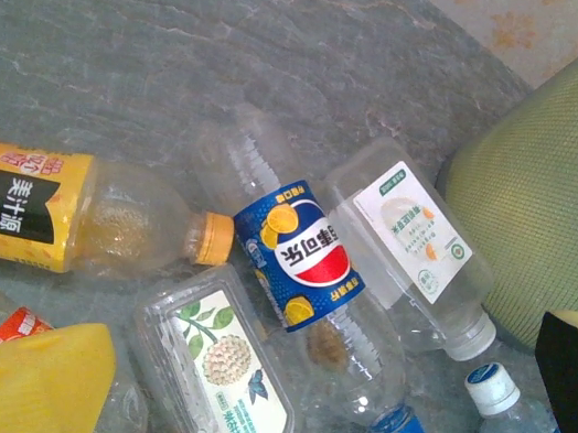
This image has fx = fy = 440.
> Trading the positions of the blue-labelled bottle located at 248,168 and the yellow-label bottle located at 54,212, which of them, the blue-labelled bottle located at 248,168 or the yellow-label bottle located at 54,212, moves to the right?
the yellow-label bottle
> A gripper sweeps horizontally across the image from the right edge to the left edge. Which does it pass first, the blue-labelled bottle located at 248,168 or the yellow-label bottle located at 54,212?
the blue-labelled bottle
